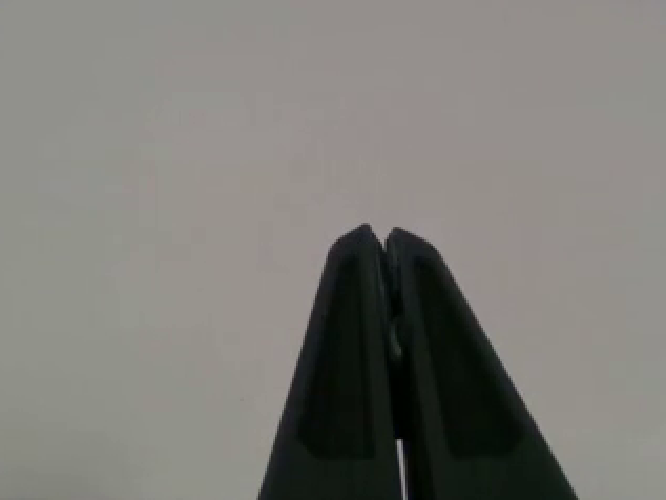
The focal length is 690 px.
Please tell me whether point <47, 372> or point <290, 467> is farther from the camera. point <47, 372>
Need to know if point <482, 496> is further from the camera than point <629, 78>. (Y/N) N
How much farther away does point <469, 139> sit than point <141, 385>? ~119 mm
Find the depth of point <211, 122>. ~448 mm
